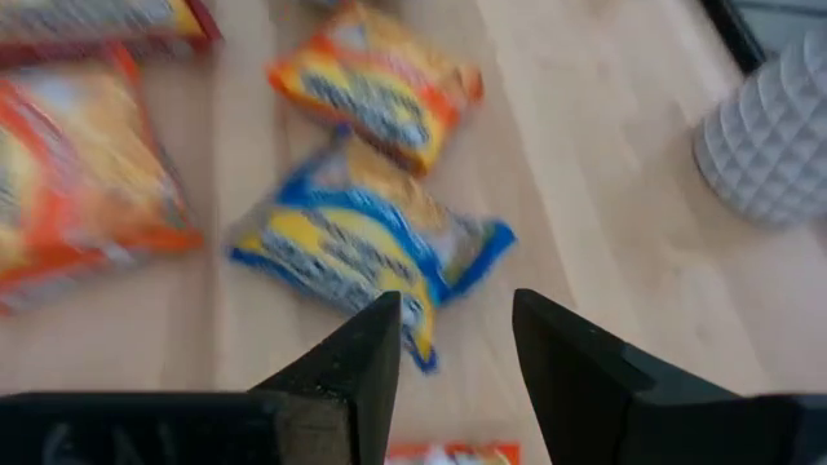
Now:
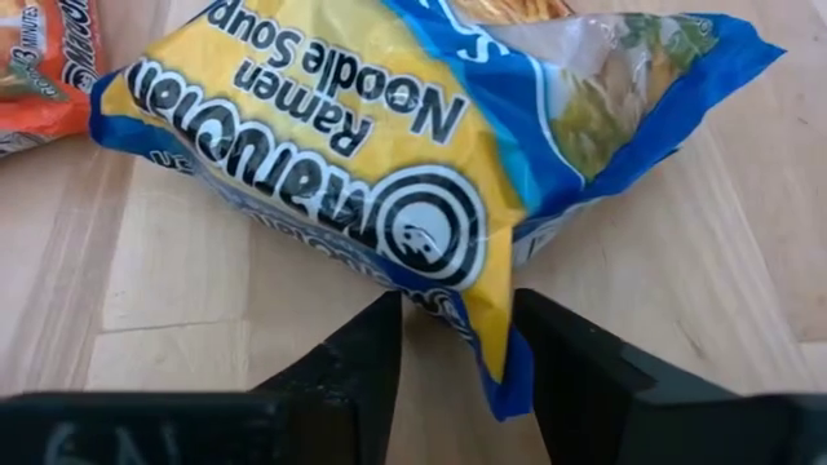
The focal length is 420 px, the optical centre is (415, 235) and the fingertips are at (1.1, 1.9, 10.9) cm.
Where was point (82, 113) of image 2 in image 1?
[194, 237]
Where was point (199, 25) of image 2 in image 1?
[297, 217]
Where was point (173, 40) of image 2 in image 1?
[284, 223]
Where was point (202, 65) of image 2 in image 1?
[303, 238]
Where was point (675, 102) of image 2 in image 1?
[483, 256]
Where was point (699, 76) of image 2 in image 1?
[490, 246]
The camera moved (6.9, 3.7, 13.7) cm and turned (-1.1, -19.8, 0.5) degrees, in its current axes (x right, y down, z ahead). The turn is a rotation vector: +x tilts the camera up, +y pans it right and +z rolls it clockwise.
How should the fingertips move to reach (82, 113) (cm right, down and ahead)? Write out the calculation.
Match in image 1: (194, 237)
Lens distortion: small
With the camera's turn undone = (194, 237) rotated by (1.1, 19.8, -0.5) degrees = (356, 230)
Shift in x = 356 - 82 = 274 px
Pixels from centre = 356 - 415 = -59 px
Depth = (focal length * move right - pixels from centre * move ahead) / shift = (420 * 6.9 - (-59) * 13.7) / 274 = (2898 - (-808.3)) / 274 = 3706.3 / 274 = 13.5 cm
Right of the camera: about -10.9 cm
Down from the camera: about -4.0 cm
From the fingertips = (right, down, depth) - fingertips = (-10.9, -4.0, 13.5) - (1.1, 1.9, 10.9) = (-12.0, -5.9, 2.6) cm
Is that point where the fingertips would close? no
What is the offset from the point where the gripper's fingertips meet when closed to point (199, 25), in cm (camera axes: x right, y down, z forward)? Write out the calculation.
Match in image 1: (297, 217)
Lens distortion: small
With the camera's turn undone = (297, 217) rotated by (1.1, 19.8, -0.5) degrees = (445, 210)
Shift in x = 445 - 199 = 246 px
Pixels from centre = 445 - 415 = 30 px
Depth = (focal length * move right - pixels from centre * move ahead) / shift = (420 * 6.9 - 30 * 13.7) / 246 = (2898 - 411) / 246 = 2487 / 246 = 10.1 cm
Right of the camera = (x - centre x) * depth / focal length = (199 - 415) * 10.1 / 420 = -5.2 cm
Down from the camera = (y - centre y) * depth / focal length = (25 - 235) * 10.1 / 420 = -5.0 cm
From the fingertips = (right, down, depth) - fingertips = (-5.2, -5.0, 10.1) - (1.1, 1.9, 10.9) = (-6.3, -6.9, -0.8) cm
Is that point where the fingertips would close? no
